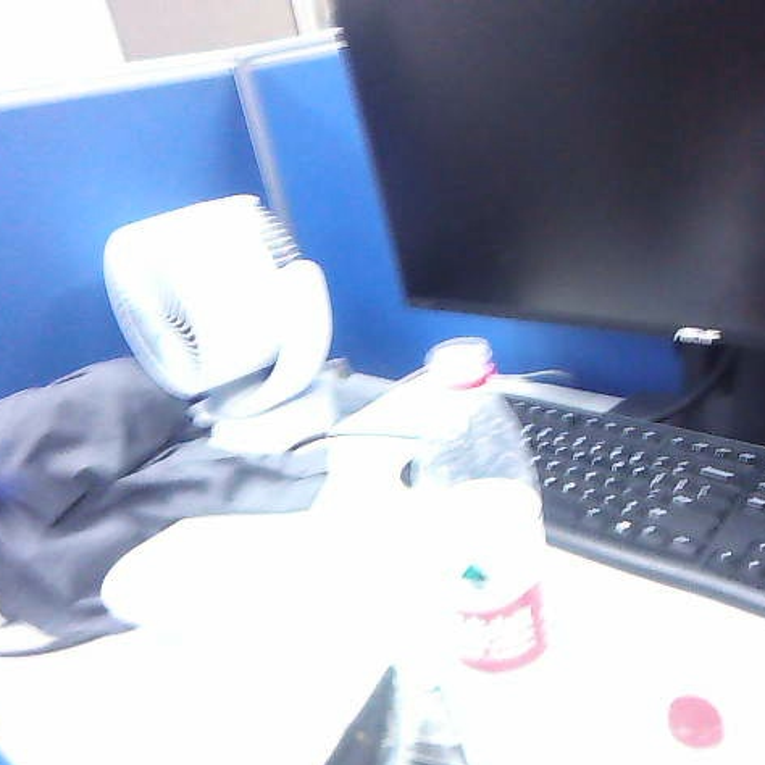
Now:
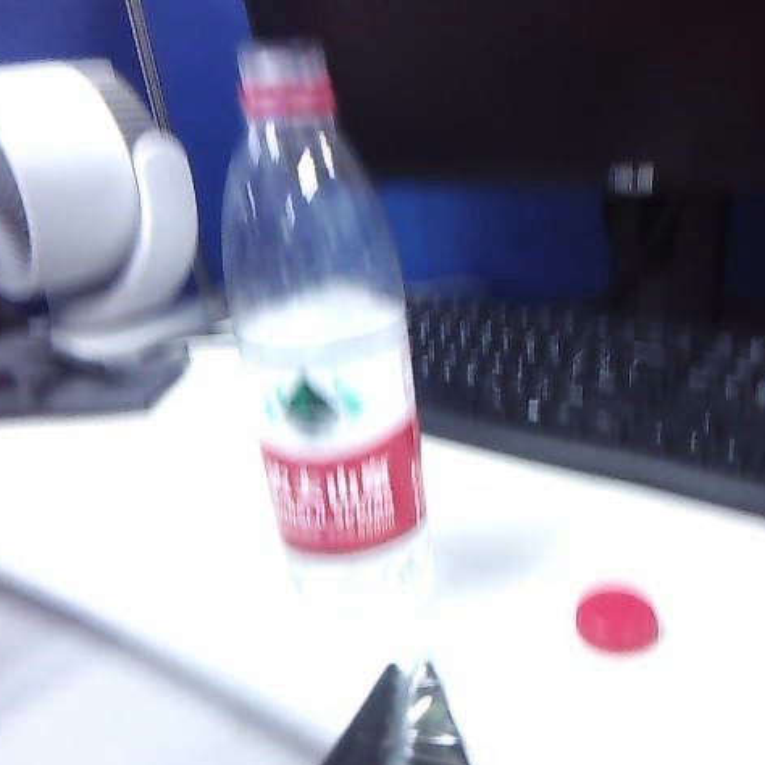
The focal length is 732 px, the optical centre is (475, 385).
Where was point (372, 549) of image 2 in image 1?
[519, 666]
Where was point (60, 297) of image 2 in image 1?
[219, 393]
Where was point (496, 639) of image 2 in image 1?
[607, 733]
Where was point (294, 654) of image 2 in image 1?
[464, 738]
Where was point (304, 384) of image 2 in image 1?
[477, 566]
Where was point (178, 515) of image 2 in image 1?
[356, 613]
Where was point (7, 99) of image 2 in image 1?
[186, 250]
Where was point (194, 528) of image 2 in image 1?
[370, 625]
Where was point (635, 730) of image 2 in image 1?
out of view
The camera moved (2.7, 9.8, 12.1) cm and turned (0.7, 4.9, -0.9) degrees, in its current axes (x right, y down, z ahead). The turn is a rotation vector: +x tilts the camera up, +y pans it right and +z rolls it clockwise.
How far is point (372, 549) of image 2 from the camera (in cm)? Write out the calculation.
In image 1: (519, 666)
Lens distortion: small
With the camera's turn undone = (519, 666) rotated by (-0.7, -4.9, 0.9) degrees = (452, 676)
Parallax in y = 676 − 549 = 127 px
Pixels from centre = 676 − 385 = 291 px
Depth = (focal length × move down − pixels from centre × move ahead) / parallax = (732 × 9.8 − 291 × 12.1) / 127 = (7173.6 − 3521.1) / 127 = 3652.5 / 127 = 28.8 cm
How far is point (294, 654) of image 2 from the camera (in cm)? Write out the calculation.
In image 1: (464, 738)
Lens distortion: small
With the camera's turn undone = (464, 738) rotated by (-0.7, -4.9, 0.9) degrees = (395, 750)
Parallax in x = 395 − 294 = 101 px
Pixels from centre = 395 − 475 = -80 px
Depth = (focal length × move right − pixels from centre × move ahead) / parallax = (732 × 2.7 − (-80) × 12.1) / 101 = (1976.4 − (-968)) / 101 = 2944.4 / 101 = 29.2 cm
